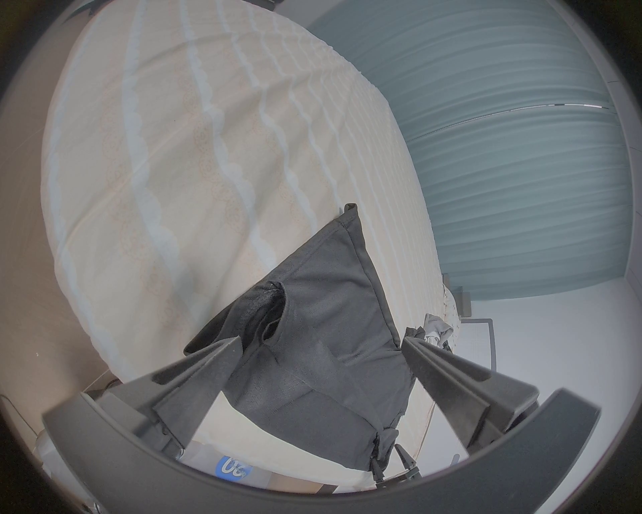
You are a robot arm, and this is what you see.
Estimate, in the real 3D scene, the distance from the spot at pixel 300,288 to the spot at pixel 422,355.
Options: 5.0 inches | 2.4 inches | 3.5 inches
5.0 inches
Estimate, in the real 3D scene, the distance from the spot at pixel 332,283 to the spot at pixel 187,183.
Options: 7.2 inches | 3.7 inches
7.2 inches
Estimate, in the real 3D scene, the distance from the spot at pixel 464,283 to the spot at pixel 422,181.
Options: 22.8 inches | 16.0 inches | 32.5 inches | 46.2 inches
46.2 inches
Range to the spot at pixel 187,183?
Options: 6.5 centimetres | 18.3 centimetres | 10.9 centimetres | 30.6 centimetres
10.9 centimetres
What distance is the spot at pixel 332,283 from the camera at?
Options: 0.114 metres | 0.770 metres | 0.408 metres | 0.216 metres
0.216 metres
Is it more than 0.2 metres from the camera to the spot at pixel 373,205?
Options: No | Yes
Yes
